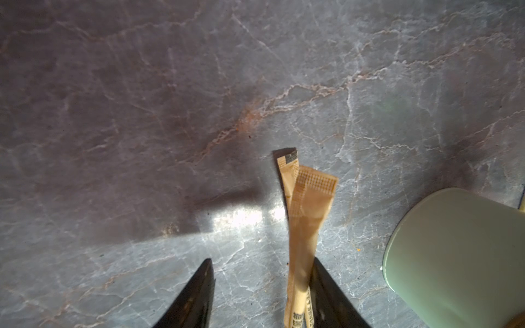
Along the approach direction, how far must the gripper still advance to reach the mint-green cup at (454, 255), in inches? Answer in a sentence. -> To be level with the mint-green cup at (454, 255), the gripper must still advance 0.7 inches.
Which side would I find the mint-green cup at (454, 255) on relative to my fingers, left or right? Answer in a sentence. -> Relative to my fingers, the mint-green cup at (454, 255) is on my right.
